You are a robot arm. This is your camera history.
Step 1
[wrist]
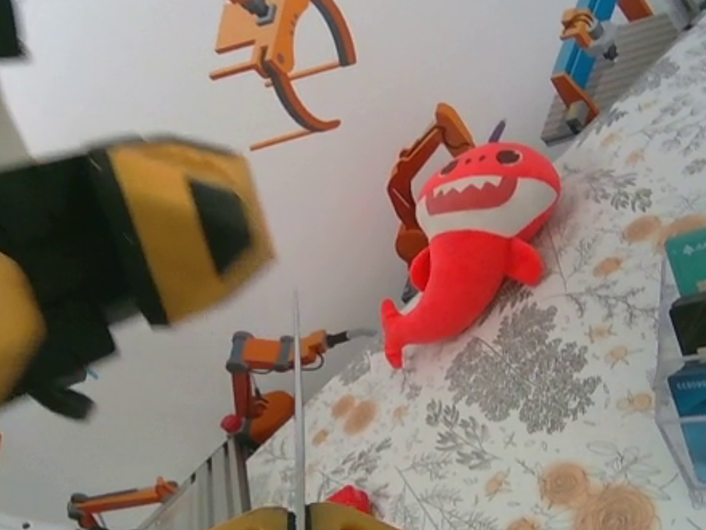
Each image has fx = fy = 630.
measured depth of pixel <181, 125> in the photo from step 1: 26.2 inches
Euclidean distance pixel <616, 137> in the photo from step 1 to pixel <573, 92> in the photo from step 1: 6.1 inches
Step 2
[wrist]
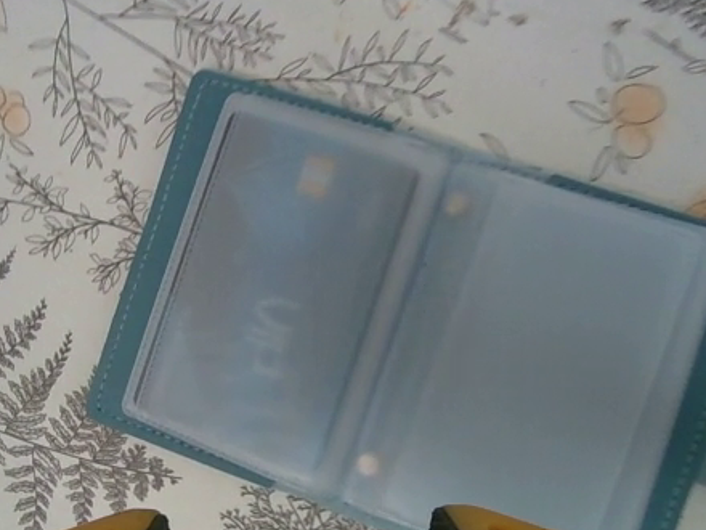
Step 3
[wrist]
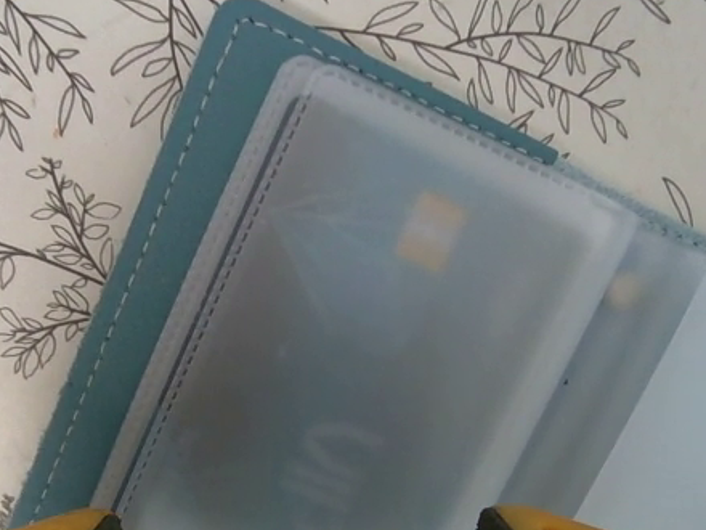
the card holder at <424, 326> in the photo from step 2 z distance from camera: 6.6 inches
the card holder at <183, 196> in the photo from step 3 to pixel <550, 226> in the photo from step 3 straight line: 2.3 inches
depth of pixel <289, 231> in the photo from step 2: 6.7 inches
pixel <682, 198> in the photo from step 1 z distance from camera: 19.6 inches
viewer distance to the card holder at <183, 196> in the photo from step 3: 3.9 inches
